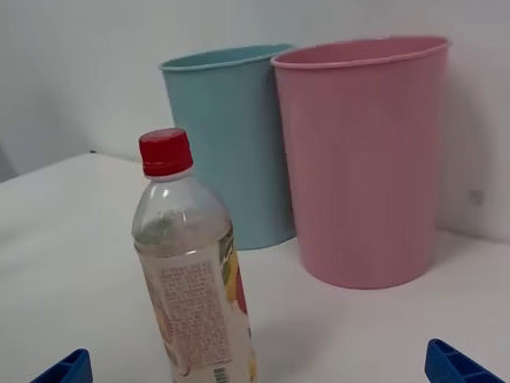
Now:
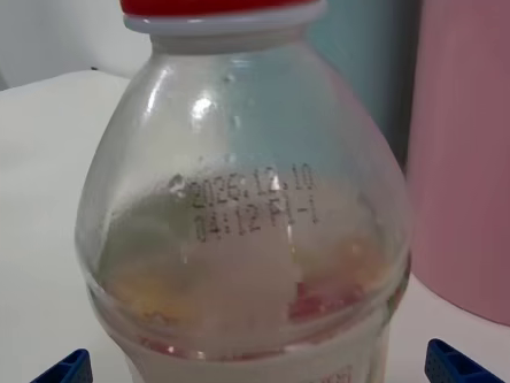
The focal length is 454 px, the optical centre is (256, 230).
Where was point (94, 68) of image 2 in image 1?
[93, 151]
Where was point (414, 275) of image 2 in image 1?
[304, 269]
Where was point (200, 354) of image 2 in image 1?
[168, 258]
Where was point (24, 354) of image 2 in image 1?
[79, 329]
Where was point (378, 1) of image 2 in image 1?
[263, 120]
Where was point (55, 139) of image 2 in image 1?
[72, 207]
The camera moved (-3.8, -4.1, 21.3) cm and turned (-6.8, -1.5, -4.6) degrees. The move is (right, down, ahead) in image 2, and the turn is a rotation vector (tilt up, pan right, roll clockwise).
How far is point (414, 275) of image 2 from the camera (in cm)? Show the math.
Match in image 1: (304, 269)
Lens distortion: small
Corrected for the turn = (304, 269) rotated by (6.8, 1.5, 4.6) degrees = (315, 219)
Shift in x = 315 - 414 = -99 px
Pixels from centre = 315 - 256 = 59 px
Depth = (focal length · move right - pixels from centre · move ahead) / shift = (454 · (-3.8) - 59 · 21.3) / (-99) = (-1725.2 - 1256.7) / (-99) = -2981.9 / (-99) = 30.1 cm
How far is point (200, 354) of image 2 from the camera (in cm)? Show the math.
Match in image 1: (168, 258)
Lens distortion: small
Corrected for the turn = (168, 258) rotated by (6.8, 1.5, 4.6) degrees = (180, 197)
Shift in y = 197 - 354 = -157 px
Pixels from centre = 197 - 230 = -33 px
Depth = (focal length · move down - pixels from centre · move ahead) / shift = (454 · (-4.1) - (-33) · 21.3) / (-157) = (-1861.4 - (-702.9)) / (-157) = -1158.5 / (-157) = 7.4 cm
